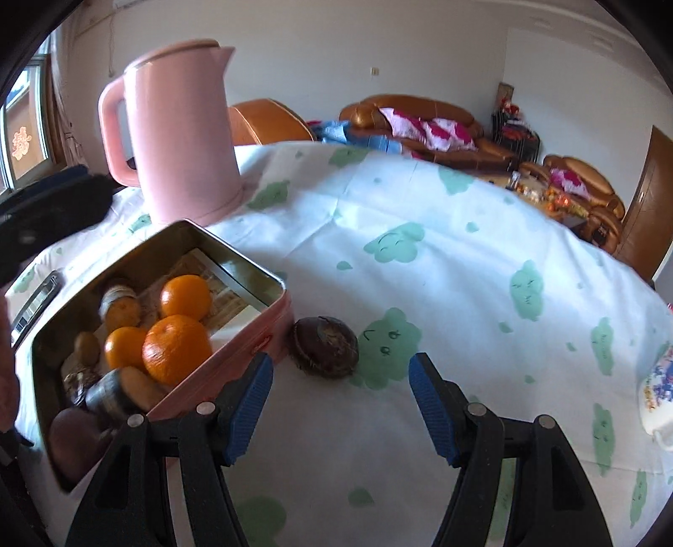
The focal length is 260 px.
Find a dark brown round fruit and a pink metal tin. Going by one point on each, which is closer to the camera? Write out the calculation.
Dark brown round fruit: pixel (326, 346), depth ≈ 14.2 cm
Pink metal tin: pixel (236, 349), depth ≈ 11.9 cm
Compare the depths: 11.9 < 14.2
Closer: pink metal tin
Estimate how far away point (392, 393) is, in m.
0.147
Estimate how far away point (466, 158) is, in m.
2.017
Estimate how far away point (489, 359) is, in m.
0.162
